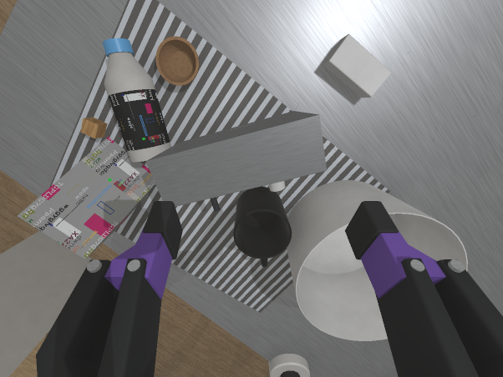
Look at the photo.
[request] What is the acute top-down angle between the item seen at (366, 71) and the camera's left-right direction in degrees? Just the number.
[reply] 35
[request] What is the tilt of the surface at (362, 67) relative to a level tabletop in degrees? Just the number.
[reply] 0
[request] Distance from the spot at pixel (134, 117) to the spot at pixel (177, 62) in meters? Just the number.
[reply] 0.09
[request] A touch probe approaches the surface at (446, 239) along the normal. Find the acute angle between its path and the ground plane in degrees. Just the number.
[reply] 2
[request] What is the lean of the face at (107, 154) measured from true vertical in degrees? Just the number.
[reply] 52
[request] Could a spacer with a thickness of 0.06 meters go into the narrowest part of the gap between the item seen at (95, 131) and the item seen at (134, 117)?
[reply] no
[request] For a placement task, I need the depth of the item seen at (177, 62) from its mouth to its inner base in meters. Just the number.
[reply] 0.02
